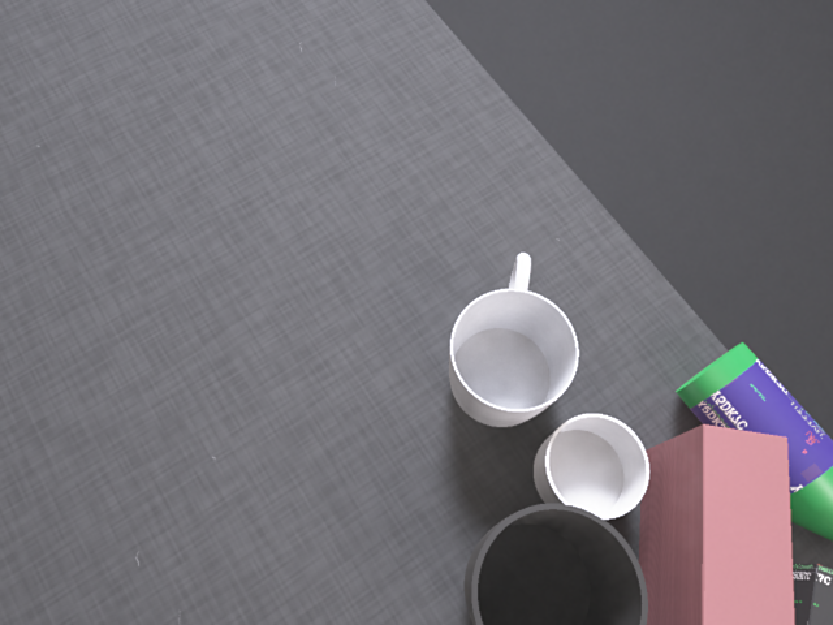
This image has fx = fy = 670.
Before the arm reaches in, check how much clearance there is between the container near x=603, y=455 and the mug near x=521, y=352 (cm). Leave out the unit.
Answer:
1.5
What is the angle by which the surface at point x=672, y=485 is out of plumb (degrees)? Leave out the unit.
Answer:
0
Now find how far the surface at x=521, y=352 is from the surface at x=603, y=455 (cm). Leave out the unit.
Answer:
9.7
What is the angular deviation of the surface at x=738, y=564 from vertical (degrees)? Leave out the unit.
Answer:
90
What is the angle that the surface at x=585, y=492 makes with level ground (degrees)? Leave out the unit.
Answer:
0
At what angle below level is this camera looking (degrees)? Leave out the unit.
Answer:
70
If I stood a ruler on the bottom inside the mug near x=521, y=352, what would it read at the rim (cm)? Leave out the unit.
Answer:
7.1
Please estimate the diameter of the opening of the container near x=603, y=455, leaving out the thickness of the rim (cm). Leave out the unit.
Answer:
6.6
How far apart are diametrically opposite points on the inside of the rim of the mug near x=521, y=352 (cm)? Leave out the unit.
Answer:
8.3
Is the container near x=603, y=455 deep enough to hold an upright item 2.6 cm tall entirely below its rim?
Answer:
yep
